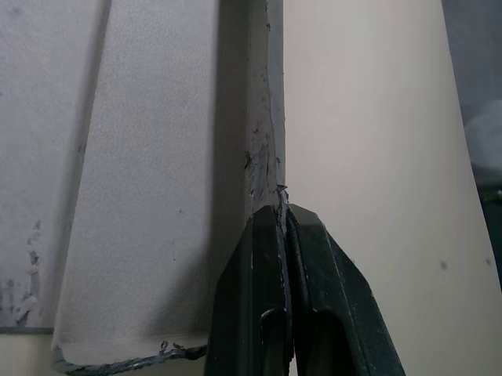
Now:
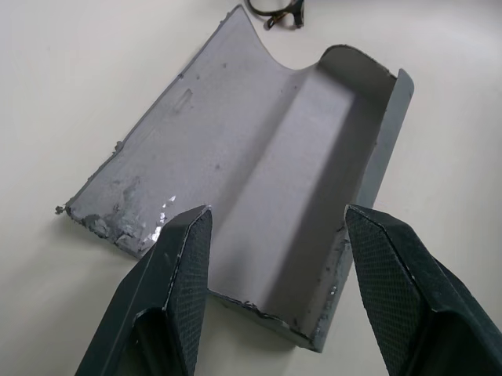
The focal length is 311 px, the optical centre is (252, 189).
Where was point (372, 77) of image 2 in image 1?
out of view
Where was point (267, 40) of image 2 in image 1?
out of view
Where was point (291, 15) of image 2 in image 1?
out of view
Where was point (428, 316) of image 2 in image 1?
on the gripper
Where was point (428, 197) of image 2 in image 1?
[334, 106]
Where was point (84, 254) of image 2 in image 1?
out of view
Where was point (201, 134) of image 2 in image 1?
out of view
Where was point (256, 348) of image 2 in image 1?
out of view
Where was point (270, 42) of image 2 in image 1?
out of view
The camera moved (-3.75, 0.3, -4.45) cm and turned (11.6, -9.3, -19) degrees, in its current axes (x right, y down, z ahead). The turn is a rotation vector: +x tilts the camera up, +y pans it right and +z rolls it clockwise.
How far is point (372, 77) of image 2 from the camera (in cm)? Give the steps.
Same point in image 1: out of view, so can't triangulate
Depth: about 18.0 cm
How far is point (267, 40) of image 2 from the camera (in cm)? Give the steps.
Same point in image 1: out of view, so can't triangulate
Depth: about 22.1 cm
